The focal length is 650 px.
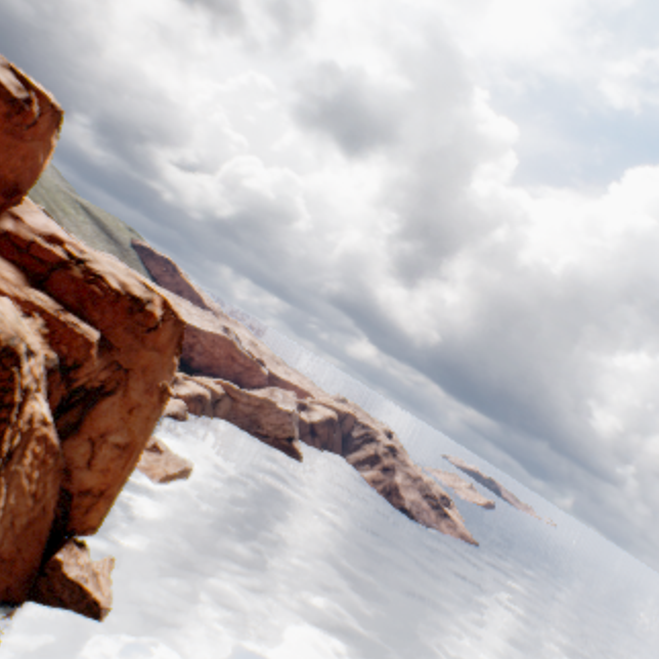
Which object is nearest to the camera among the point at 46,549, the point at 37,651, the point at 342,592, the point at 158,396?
the point at 37,651

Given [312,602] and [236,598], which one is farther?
[312,602]

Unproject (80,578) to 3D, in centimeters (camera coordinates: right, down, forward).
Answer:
(-1608, 1634, 5083)

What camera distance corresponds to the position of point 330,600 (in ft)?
252

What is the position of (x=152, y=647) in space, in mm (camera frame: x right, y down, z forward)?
(-11390, 21427, 51328)

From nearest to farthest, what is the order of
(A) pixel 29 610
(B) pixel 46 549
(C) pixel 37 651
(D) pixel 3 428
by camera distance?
1. (D) pixel 3 428
2. (C) pixel 37 651
3. (A) pixel 29 610
4. (B) pixel 46 549

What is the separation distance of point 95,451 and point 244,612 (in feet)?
64.7

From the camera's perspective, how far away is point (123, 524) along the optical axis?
66840mm

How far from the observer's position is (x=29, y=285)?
53.8 metres

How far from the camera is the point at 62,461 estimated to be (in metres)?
51.6

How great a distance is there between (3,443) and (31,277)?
57.1 feet

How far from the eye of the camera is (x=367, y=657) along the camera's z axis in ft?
223

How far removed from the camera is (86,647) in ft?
156

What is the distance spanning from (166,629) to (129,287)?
26.5 m

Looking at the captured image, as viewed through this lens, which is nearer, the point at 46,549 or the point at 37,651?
the point at 37,651

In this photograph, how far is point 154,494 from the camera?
7776 cm

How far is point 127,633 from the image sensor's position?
5137 cm

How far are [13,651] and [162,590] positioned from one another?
16494 millimetres

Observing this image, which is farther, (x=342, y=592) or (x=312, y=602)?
(x=342, y=592)

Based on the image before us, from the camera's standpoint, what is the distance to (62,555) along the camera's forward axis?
50511mm

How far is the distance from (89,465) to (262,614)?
21150mm

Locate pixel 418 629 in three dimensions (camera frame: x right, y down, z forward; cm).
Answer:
(1168, 3544, 8324)

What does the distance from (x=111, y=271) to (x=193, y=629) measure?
29125 millimetres
